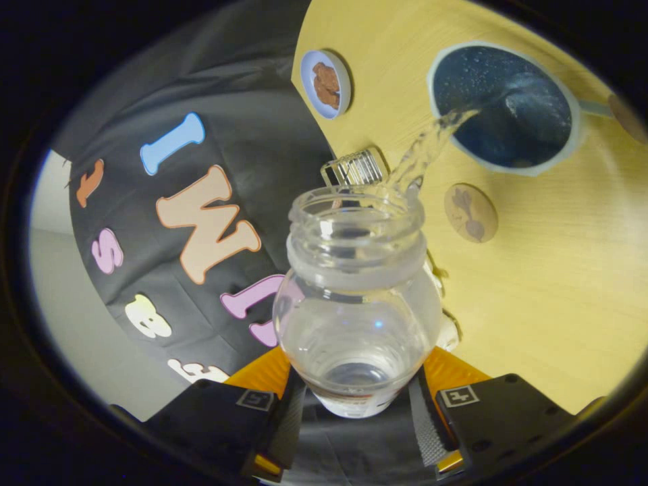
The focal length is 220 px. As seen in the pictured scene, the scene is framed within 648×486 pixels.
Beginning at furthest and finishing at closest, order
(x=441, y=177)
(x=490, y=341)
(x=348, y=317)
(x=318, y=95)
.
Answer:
(x=318, y=95) > (x=490, y=341) > (x=441, y=177) > (x=348, y=317)

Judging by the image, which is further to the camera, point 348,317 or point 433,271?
point 433,271

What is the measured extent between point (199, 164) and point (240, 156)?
0.498ft

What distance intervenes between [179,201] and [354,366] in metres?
0.79

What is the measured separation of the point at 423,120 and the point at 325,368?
0.31 meters

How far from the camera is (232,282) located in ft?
2.33

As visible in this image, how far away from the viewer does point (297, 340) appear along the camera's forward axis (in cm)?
7.6

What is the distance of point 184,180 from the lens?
2.031ft

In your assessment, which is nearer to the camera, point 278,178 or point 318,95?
point 318,95

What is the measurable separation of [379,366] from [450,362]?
0.155ft

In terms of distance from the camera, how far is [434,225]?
342mm

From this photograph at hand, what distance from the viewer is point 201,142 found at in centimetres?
59.9

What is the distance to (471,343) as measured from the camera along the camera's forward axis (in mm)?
384

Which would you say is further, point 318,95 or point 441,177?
point 318,95

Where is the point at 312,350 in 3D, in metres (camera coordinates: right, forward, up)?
(-0.006, 0.074, -0.046)

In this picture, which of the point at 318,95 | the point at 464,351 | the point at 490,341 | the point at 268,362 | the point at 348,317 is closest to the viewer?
the point at 348,317

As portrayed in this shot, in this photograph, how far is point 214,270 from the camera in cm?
69.1

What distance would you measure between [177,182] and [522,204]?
0.87m

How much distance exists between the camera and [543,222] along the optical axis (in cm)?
12.9

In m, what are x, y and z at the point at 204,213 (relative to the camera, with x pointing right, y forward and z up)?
(-0.397, 0.652, 0.112)

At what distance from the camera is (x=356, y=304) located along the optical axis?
2.74 inches

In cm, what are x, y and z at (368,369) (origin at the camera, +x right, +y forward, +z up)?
(1.5, 6.9, -5.4)

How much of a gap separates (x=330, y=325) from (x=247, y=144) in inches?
29.05
